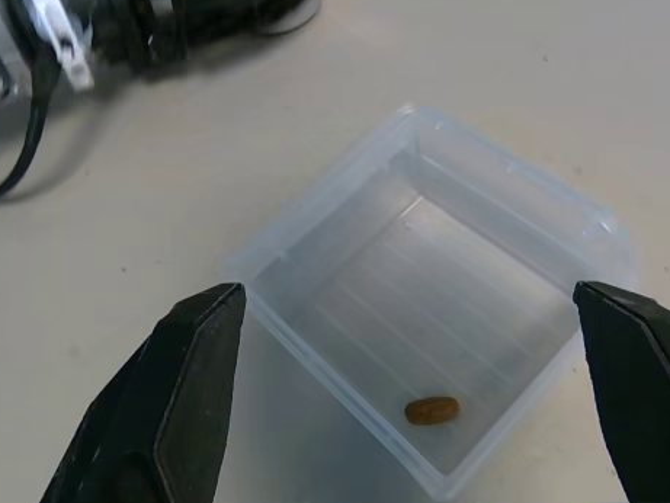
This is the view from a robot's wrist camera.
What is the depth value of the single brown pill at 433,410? Approximately 8.2 inches
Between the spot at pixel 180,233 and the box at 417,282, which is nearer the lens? The box at 417,282
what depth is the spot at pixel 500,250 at Approximately 9.9 inches
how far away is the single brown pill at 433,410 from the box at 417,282 Approximately 2.5 inches
